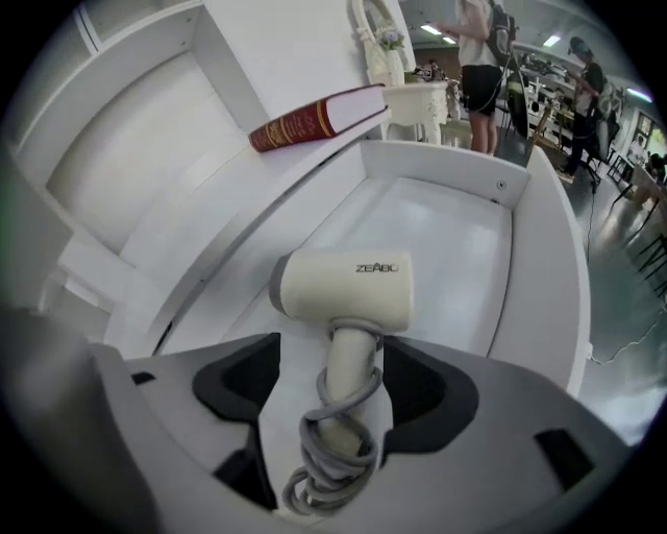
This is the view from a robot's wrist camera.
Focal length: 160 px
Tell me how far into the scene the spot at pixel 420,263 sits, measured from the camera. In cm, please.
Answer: Approx. 17.2 cm.
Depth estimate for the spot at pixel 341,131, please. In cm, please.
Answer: Approx. 16.2 cm.
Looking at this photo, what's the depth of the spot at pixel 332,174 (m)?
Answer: Approx. 0.252 m.
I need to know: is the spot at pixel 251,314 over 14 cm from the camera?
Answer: Yes.
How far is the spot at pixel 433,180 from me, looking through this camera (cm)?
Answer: Approx. 22.6 cm.
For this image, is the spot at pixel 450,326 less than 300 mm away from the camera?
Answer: Yes.
